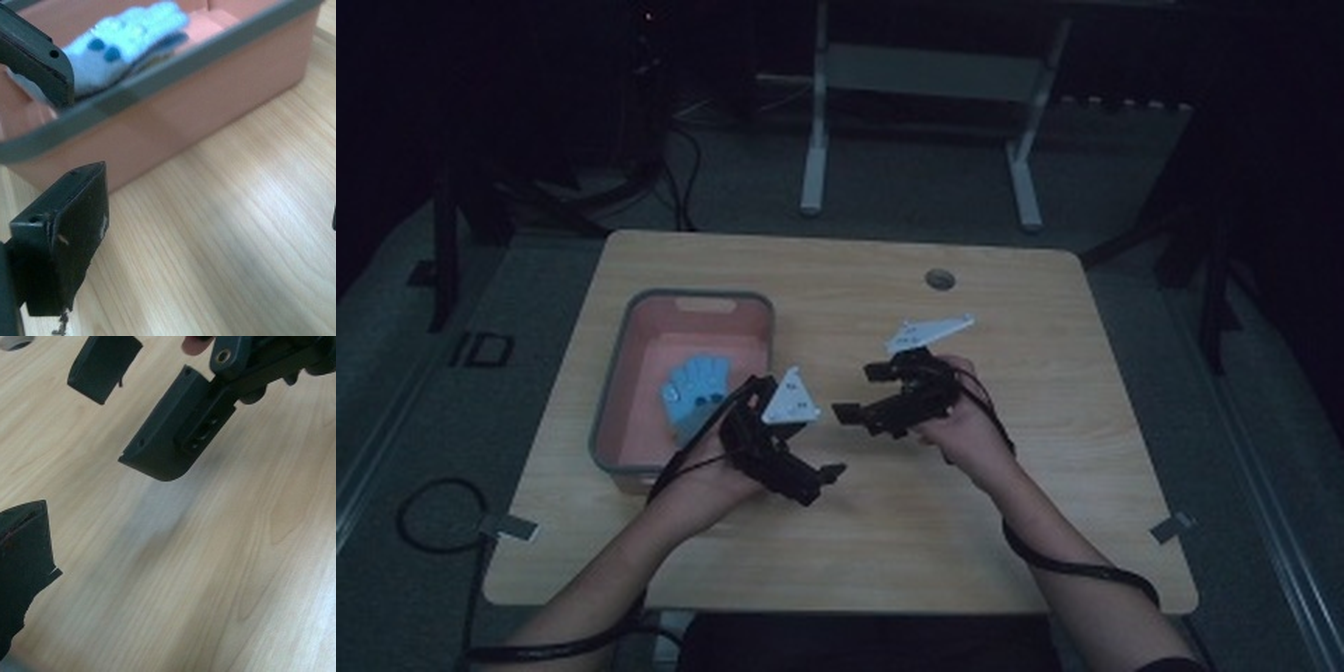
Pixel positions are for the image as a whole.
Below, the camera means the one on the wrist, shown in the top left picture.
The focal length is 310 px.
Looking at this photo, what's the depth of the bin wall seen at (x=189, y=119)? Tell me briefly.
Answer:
From the viewpoint of this photo, the bin wall seen at (x=189, y=119) is 22.2 centimetres away.
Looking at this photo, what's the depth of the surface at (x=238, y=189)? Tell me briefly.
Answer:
From the viewpoint of this photo, the surface at (x=238, y=189) is 21.7 centimetres away.
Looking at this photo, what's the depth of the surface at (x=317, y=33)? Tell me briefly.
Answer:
From the viewpoint of this photo, the surface at (x=317, y=33) is 29.4 centimetres away.
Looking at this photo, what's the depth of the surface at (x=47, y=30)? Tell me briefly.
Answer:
From the viewpoint of this photo, the surface at (x=47, y=30) is 30.9 centimetres away.
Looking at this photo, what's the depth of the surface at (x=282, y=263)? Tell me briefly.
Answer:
From the viewpoint of this photo, the surface at (x=282, y=263) is 18.1 centimetres away.
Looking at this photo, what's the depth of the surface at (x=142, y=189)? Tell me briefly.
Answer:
From the viewpoint of this photo, the surface at (x=142, y=189) is 23.8 centimetres away.
